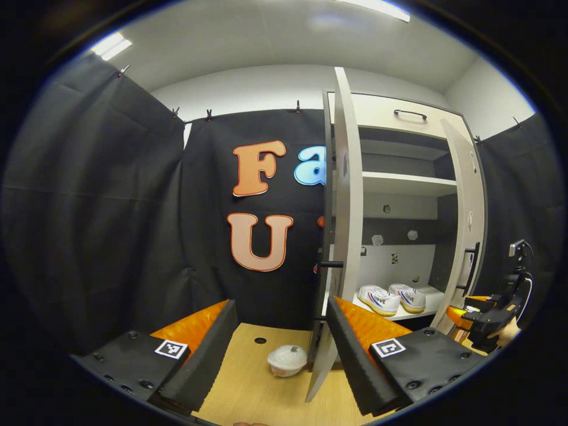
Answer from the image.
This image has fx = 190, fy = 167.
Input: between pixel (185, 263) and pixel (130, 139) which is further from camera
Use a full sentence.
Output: Comparing pixel (130, 139) and pixel (185, 263), the more distant object is pixel (185, 263).
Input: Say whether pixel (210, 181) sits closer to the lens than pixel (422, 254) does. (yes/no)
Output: no
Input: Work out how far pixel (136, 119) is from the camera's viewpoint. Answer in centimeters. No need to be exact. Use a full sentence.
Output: In camera coordinates, pixel (136, 119) has a depth of 57 cm.
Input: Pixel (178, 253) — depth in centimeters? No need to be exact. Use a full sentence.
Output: Pixel (178, 253) sits 79 cm from the camera.
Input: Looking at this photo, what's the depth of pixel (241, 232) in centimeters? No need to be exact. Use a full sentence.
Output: Pixel (241, 232) has a depth from the camera of 90 cm.
